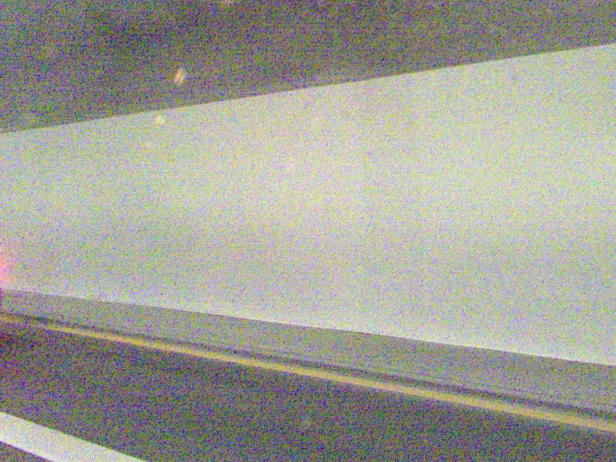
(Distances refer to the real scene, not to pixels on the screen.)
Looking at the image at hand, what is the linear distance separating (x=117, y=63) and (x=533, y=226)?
6.91 m

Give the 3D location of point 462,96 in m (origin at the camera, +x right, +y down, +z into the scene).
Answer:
(1.70, -1.42, 6.35)

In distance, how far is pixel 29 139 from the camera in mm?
12263

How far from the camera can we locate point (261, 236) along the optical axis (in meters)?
8.62

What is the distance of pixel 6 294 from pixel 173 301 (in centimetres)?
306

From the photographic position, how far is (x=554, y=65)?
5621mm

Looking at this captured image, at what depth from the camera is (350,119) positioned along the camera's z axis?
7411 millimetres

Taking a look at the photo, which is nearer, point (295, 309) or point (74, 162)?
point (295, 309)

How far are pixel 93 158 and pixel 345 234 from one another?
5.58m

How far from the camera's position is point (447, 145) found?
6625mm

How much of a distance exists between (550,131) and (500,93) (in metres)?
0.66

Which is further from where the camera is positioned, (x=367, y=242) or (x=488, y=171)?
(x=367, y=242)

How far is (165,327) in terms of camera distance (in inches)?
328

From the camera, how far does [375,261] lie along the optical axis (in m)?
7.32

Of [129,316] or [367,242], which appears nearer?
[367,242]

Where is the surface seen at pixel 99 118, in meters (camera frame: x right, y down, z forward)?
(-3.48, -1.84, 10.66)

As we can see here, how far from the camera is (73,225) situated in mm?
11689

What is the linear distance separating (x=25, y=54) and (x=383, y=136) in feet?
23.2

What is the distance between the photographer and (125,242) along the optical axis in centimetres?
1064

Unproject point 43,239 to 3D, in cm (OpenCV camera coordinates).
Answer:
(-499, 14, 1231)

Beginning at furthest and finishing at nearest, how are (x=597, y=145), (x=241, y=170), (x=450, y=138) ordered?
(x=241, y=170)
(x=450, y=138)
(x=597, y=145)

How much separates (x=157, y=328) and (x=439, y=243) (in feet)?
12.7

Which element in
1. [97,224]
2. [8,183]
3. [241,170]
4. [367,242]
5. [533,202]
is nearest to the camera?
[533,202]
